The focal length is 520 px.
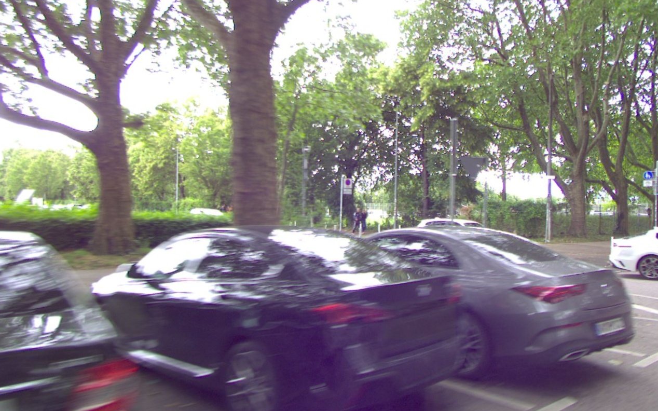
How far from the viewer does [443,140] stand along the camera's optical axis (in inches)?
1304

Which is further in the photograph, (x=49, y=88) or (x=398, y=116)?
(x=398, y=116)

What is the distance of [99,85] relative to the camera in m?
13.4

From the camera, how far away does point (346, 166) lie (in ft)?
129

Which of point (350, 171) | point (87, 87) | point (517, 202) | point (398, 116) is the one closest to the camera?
point (87, 87)

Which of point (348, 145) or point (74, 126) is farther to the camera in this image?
point (348, 145)

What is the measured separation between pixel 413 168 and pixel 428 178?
5.17 ft

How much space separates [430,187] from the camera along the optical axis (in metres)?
33.3

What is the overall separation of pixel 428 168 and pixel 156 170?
127 ft

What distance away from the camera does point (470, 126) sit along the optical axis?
30.6 metres

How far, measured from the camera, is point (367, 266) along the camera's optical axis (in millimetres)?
3902

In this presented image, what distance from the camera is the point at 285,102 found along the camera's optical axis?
19.2 m

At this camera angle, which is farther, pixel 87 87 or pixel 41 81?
pixel 87 87

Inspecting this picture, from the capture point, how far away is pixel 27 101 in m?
19.5

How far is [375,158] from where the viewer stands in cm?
3757

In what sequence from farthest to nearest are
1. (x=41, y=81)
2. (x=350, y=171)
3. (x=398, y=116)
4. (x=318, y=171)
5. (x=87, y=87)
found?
(x=350, y=171) > (x=398, y=116) > (x=318, y=171) > (x=87, y=87) > (x=41, y=81)

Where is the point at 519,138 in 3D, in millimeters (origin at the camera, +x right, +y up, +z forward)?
(13234, 4442, 35686)

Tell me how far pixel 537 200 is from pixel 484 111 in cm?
1147

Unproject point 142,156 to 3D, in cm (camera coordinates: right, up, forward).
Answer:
(-2164, 547, 6035)

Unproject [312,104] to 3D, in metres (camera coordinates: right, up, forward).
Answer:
(-0.64, 3.80, 20.04)

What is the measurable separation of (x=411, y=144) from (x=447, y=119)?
2721 millimetres

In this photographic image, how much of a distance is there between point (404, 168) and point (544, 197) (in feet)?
29.9

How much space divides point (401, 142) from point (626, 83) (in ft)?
73.2
